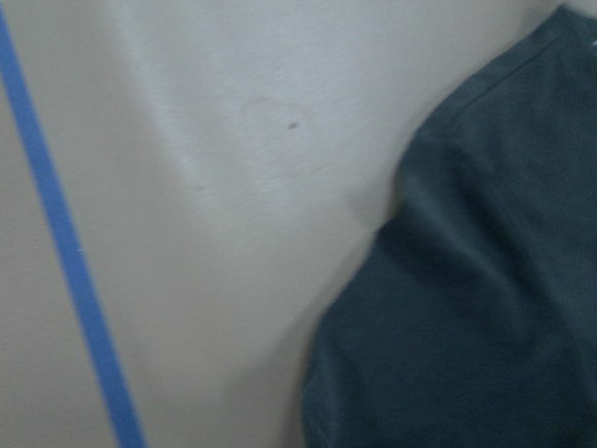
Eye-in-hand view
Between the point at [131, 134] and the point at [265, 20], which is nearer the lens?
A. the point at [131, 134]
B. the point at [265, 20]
A
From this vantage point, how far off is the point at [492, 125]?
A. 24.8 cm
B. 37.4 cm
A
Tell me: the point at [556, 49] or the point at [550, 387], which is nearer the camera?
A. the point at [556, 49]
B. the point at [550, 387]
B
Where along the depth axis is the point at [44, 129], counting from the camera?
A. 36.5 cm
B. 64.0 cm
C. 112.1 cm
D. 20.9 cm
D
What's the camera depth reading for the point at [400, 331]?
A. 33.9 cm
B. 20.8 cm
B
